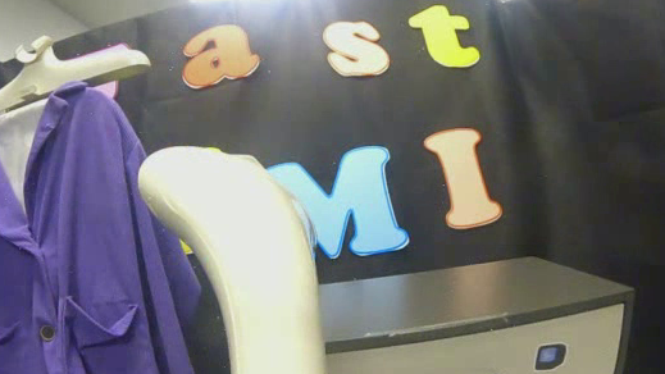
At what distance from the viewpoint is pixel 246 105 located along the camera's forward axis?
3.663ft

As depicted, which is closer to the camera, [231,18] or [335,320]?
[335,320]

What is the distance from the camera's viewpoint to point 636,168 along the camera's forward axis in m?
0.737

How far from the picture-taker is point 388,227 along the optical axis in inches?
40.50

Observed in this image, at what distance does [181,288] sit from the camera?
1.720ft

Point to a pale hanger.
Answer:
[53, 76]

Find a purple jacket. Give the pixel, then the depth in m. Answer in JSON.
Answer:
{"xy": [65, 293], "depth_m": 0.427}

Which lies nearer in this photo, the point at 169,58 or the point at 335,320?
the point at 335,320

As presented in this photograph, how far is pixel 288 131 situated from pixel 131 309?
74.2 cm

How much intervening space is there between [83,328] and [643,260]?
1.024 meters

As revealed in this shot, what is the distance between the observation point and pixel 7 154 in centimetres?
51.1

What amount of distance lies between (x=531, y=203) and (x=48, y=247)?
1.032 meters

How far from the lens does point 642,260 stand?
0.714m

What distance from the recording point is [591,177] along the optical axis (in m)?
0.865

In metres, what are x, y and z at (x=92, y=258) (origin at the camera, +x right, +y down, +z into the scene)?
(-0.302, 0.092, 0.462)

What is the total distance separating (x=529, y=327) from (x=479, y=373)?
85 mm

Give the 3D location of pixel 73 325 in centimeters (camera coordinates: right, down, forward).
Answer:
(-32.2, 18.5, 42.2)

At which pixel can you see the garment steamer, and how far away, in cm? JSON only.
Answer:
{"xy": [264, 370], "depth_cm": 11.5}

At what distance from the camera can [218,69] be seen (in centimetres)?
114.3
